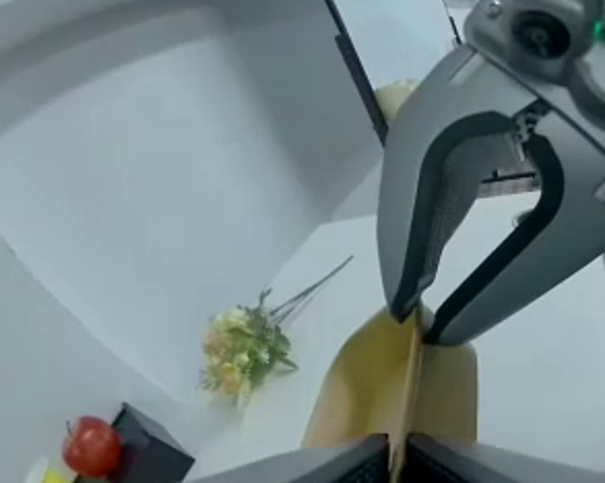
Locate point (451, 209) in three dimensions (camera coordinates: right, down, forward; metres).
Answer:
(0.067, -0.016, 0.132)

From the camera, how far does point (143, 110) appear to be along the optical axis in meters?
0.754

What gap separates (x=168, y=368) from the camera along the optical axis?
1.901ft

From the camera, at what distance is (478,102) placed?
0.094 meters

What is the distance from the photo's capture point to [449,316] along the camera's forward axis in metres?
0.109

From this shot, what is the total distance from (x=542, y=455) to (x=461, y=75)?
0.277 meters

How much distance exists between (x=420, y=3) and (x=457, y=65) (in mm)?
1733

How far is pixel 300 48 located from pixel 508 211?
1.066 m

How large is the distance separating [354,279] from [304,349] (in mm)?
151

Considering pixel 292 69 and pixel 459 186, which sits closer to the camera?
pixel 459 186

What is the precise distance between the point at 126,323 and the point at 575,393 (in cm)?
77.7

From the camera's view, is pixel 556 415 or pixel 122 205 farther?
pixel 122 205

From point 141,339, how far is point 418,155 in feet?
2.318

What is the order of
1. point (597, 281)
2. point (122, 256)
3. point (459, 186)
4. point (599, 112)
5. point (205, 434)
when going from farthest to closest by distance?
1. point (122, 256)
2. point (205, 434)
3. point (597, 281)
4. point (459, 186)
5. point (599, 112)

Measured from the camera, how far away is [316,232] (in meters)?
0.779

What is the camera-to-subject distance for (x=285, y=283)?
64.1 centimetres

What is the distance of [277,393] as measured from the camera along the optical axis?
40.5cm

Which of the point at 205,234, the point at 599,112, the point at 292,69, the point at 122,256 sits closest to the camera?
the point at 599,112

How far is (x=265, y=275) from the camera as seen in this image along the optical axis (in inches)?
37.24

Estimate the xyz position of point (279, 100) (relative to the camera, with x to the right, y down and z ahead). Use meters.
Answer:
(-0.093, -0.487, 1.075)

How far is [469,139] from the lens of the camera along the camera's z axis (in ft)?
0.348

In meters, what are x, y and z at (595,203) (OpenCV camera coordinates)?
(0.090, -0.015, 0.070)

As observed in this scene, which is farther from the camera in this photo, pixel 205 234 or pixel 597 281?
pixel 205 234
